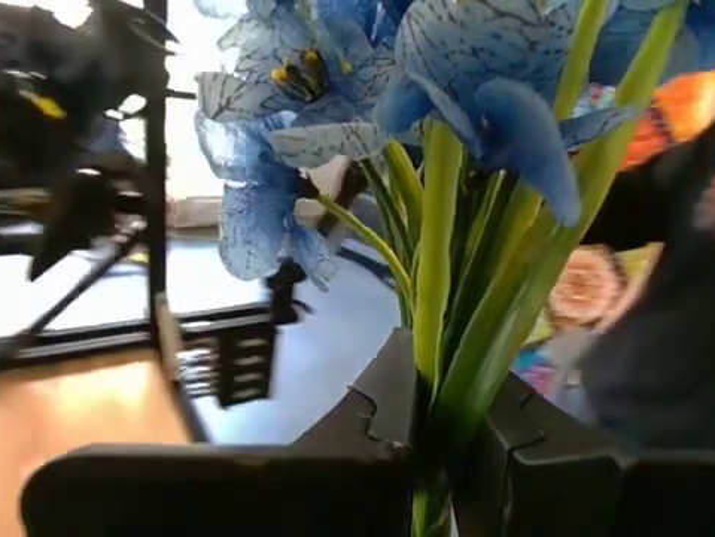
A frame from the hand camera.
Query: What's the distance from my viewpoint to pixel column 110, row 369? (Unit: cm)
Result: 83.8
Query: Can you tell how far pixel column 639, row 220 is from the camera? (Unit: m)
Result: 0.675
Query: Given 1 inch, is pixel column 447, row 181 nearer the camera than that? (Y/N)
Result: N
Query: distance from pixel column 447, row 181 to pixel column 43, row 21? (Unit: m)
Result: 0.451
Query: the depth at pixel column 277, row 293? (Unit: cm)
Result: 102.4
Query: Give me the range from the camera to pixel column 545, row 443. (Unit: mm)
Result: 59
